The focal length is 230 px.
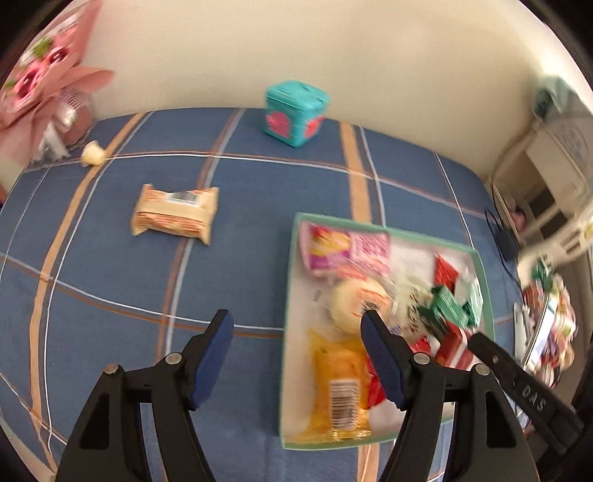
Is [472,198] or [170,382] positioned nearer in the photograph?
[170,382]

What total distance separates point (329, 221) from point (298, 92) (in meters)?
0.20

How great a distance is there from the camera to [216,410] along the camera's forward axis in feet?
0.54

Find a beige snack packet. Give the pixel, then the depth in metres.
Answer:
(174,215), 0.210 metres

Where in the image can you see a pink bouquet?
[45, 85]

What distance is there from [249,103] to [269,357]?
450mm

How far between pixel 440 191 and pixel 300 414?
0.42 m

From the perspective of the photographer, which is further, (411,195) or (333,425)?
(411,195)

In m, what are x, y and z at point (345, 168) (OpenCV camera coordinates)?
(0.074, -0.129, 0.318)

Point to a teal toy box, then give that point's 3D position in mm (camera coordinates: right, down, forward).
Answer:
(295, 113), at (-1, -195, 272)

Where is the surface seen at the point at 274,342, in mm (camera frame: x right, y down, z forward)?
(-20, 82, 205)

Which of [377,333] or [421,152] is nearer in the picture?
[377,333]

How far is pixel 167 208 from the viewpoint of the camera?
0.21 meters

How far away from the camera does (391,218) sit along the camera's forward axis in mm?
294

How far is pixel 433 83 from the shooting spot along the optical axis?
303mm

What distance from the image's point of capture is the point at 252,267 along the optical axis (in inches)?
9.15

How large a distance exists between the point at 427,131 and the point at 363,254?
1.355 feet

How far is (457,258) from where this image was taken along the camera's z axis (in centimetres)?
29.0

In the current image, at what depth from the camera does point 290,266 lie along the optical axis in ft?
0.68

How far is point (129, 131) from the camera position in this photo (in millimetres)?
299
